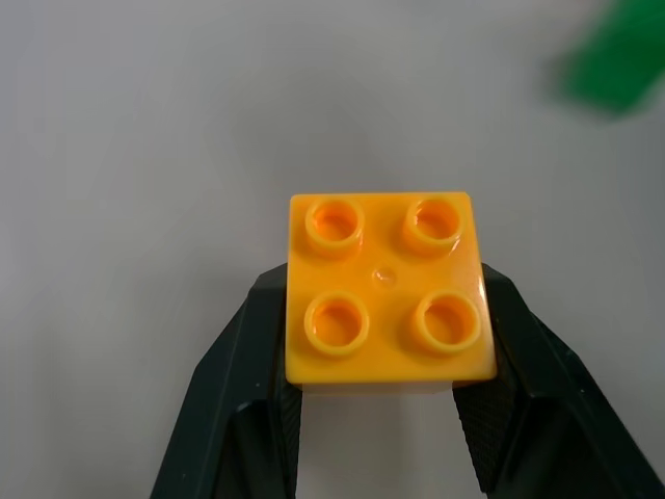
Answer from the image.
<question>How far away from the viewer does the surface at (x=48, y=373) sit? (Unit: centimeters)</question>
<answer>11.7</answer>
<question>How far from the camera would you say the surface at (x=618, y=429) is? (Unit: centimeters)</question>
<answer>5.6</answer>
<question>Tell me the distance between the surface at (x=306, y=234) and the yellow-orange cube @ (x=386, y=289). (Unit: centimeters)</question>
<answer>1.7</answer>
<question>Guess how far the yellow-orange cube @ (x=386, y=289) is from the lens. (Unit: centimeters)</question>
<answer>7.1</answer>
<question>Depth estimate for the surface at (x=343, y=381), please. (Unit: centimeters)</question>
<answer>6.5</answer>
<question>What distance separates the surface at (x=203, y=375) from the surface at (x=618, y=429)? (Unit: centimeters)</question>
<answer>6.1</answer>
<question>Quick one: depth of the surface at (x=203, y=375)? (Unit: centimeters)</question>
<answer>6.3</answer>
